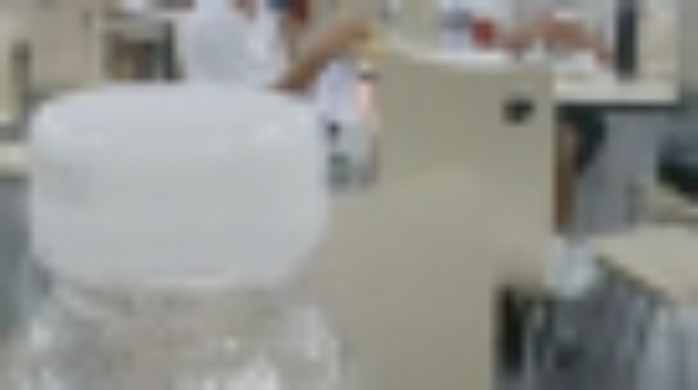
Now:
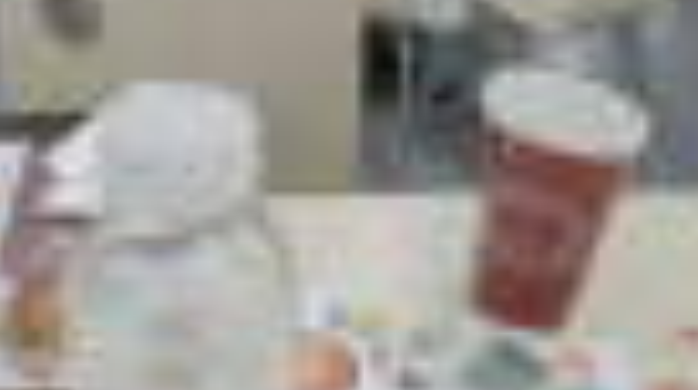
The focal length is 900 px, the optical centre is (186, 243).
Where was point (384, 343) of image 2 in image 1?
out of view
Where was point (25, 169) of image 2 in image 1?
out of view
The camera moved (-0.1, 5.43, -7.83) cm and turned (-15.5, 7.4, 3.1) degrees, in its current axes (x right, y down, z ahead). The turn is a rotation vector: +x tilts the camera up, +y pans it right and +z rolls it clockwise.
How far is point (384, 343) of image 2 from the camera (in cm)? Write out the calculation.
Match in image 1: out of view, so can't triangulate
Depth by eye ≈ 46.9 cm
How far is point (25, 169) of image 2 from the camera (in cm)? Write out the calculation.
Match in image 1: out of view, so can't triangulate
Depth by eye ≈ 60.8 cm
